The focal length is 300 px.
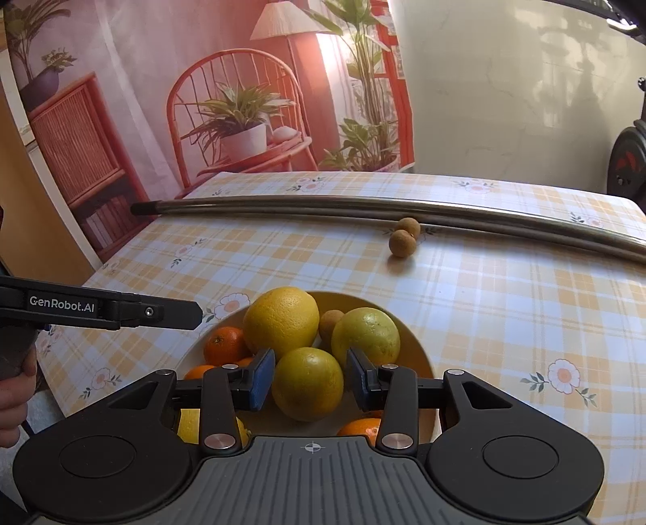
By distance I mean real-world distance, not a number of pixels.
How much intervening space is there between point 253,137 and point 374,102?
1.576ft

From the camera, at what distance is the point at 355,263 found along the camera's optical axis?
308mm

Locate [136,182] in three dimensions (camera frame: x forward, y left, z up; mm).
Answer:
(657, 448, 260)

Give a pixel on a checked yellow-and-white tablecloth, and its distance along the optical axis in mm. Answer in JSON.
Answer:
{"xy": [505, 323], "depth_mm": 207}

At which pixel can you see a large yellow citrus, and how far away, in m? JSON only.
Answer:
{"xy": [281, 321], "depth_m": 0.201}

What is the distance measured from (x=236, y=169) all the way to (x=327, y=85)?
0.400 m

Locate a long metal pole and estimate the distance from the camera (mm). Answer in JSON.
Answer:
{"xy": [363, 204], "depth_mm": 349}

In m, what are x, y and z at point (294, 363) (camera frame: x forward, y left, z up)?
(0.173, 0.009, -0.047)

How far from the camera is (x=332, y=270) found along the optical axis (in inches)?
12.12

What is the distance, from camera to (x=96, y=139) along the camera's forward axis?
1.769 ft

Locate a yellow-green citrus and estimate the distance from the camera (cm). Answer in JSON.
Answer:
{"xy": [309, 384], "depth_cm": 16.6}

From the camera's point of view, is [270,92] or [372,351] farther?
[270,92]

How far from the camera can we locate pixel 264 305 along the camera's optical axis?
21.1 centimetres

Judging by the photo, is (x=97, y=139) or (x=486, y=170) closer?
(x=97, y=139)

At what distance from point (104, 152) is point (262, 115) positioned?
1.462ft

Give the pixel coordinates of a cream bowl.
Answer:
(355, 300)

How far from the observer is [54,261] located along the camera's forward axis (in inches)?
25.14

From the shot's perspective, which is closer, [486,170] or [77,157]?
[77,157]

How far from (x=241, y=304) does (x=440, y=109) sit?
1249mm

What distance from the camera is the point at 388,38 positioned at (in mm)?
811

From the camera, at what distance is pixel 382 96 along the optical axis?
0.925 meters

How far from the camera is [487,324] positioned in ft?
0.697
